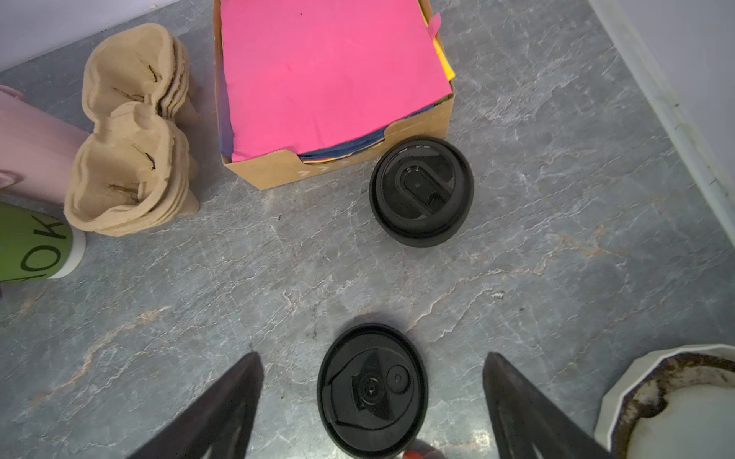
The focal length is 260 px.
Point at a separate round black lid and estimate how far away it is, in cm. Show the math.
Location: (371, 384)
Endpoints: (317, 390), (427, 390)
Span in pixels = 427 - 317 = 110 px
Real span: about 9.3 cm
Depth = focal length * real span / span in pixels = 260 * 9.3 / 110 = 22.0 cm
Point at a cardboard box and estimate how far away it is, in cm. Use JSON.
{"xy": [274, 169], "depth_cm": 24.3}
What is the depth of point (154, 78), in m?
0.310
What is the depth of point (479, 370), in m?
0.212
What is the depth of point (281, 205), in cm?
27.3
